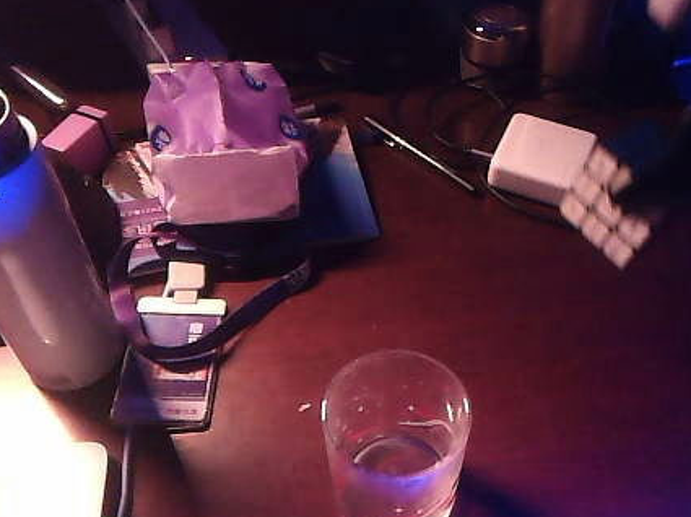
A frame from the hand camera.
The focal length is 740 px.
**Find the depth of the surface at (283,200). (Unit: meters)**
~0.571 meters

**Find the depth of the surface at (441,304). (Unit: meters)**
~0.548 meters

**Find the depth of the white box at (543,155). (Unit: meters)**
~0.616 meters

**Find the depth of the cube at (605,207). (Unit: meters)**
~0.440 meters

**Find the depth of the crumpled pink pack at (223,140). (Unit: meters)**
~0.539 meters

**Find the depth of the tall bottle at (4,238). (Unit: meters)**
~0.407 meters

